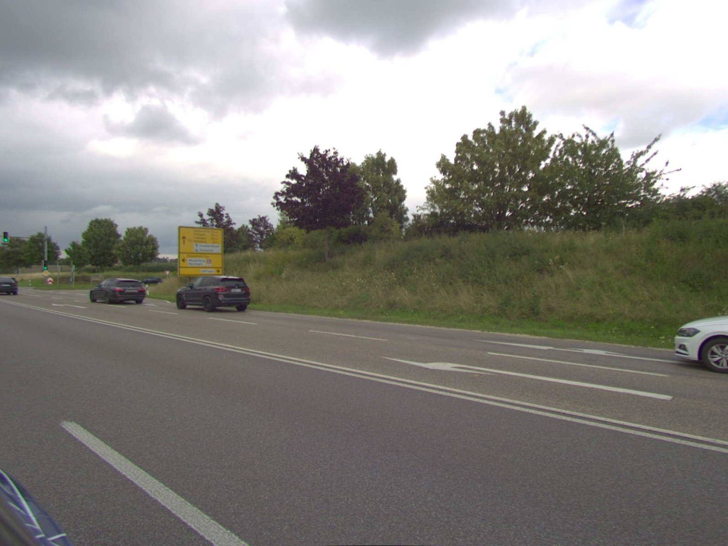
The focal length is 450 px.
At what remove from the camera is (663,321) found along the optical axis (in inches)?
532

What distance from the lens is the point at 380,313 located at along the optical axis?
68.9ft

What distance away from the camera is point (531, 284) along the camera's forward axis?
59.7ft

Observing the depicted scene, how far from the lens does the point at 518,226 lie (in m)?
26.7

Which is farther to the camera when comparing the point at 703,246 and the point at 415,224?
the point at 415,224

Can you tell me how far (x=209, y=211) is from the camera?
48.0 m

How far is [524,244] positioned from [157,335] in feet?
51.6

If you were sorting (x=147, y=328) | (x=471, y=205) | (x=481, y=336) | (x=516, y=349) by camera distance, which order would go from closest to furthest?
(x=516, y=349) → (x=481, y=336) → (x=147, y=328) → (x=471, y=205)

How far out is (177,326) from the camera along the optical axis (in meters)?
15.2

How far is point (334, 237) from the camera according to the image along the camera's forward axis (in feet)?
144

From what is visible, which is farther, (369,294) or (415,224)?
(415,224)

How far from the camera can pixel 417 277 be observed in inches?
894

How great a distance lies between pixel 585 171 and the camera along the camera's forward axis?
23.6 m

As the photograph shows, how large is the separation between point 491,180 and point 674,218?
982 centimetres

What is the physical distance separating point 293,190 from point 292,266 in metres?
7.03

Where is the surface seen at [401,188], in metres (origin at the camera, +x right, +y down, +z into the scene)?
(3.48, -7.45, 41.18)

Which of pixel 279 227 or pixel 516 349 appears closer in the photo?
pixel 516 349

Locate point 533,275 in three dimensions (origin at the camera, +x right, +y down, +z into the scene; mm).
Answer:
(7064, 121, 18726)

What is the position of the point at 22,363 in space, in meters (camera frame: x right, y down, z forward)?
(-5.90, 1.52, 8.08)

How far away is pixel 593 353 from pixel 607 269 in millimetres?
8891

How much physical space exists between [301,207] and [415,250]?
10.5 meters

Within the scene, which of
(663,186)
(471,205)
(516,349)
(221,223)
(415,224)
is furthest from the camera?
(221,223)

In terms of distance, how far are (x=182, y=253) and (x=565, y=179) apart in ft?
94.2
